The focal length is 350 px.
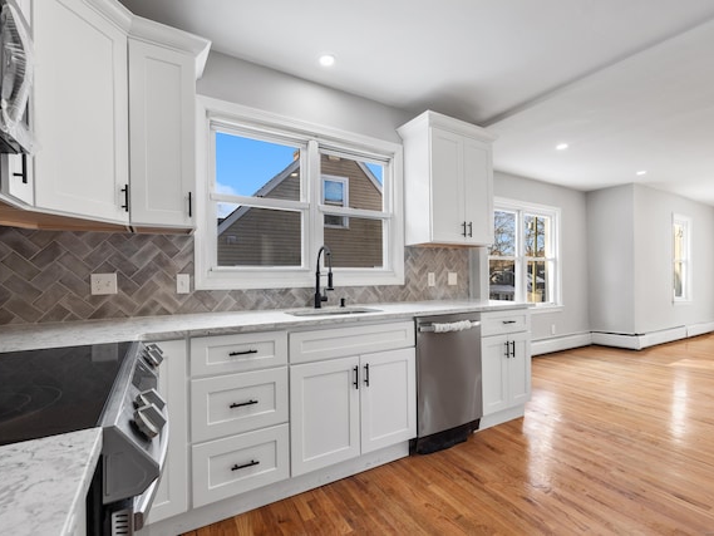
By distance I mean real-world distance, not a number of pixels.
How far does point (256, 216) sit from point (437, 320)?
1.46 meters

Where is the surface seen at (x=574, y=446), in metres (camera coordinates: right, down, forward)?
(1.49, 1.22, 2.47)

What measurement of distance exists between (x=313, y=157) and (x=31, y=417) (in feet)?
7.61

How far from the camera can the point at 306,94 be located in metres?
2.62

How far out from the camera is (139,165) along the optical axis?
67.9 inches

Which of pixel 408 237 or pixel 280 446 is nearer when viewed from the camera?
pixel 280 446

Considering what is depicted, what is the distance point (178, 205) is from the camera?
1.82 m

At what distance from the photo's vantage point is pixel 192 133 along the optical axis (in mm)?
1858

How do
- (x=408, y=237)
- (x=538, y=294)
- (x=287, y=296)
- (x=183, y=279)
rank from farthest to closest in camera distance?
(x=538, y=294) → (x=408, y=237) → (x=287, y=296) → (x=183, y=279)

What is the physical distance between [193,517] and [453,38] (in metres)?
3.00

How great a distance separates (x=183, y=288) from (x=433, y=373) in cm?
169

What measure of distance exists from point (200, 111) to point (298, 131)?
2.24 ft

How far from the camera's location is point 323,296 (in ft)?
8.40

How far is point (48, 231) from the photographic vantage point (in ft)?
5.74

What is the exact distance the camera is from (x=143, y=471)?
0.64 meters

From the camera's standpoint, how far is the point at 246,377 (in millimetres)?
1700

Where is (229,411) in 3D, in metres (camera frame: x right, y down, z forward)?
(-0.61, 0.68, 1.66)

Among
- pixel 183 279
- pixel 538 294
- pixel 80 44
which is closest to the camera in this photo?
pixel 80 44

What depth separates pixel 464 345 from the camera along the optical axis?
2493 mm

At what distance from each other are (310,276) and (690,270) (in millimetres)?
7683

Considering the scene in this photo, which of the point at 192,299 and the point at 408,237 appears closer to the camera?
the point at 192,299

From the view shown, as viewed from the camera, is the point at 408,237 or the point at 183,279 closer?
the point at 183,279

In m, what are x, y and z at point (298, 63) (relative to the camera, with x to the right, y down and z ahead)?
(-0.41, -1.42, 2.41)
